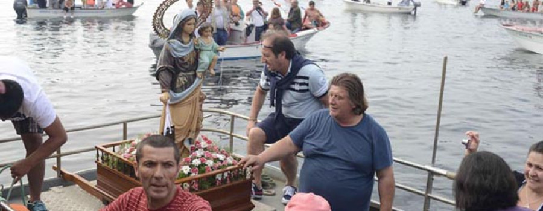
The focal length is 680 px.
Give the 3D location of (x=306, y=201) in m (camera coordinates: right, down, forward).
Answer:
(0.17, 0.47, 3.34)

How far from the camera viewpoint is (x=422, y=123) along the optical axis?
17.0 m

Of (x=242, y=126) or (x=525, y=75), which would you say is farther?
(x=525, y=75)

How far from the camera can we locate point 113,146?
6555mm

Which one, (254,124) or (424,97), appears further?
(424,97)

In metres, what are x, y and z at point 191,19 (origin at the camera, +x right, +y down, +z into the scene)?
(-0.74, -0.80, 6.31)

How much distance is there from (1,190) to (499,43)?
3150 cm

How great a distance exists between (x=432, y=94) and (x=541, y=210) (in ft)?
56.0

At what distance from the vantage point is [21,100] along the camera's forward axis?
4465 millimetres

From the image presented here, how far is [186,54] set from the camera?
6.41 m

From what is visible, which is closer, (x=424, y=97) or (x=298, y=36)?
(x=424, y=97)

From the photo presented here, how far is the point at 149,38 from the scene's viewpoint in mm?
21828

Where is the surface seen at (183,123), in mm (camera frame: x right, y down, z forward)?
(-854, 169, 6551)

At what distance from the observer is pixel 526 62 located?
2739 centimetres

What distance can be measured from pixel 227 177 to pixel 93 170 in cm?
204

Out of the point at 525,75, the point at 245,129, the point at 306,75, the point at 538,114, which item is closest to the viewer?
the point at 306,75

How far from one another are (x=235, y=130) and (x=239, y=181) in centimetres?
891

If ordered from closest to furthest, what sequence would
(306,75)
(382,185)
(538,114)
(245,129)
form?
(382,185), (306,75), (245,129), (538,114)

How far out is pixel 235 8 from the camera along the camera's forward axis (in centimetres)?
2058

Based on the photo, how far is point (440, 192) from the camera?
11312 millimetres

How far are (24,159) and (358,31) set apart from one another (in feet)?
112

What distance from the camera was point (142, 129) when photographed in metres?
14.7

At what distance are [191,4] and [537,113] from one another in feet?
33.9
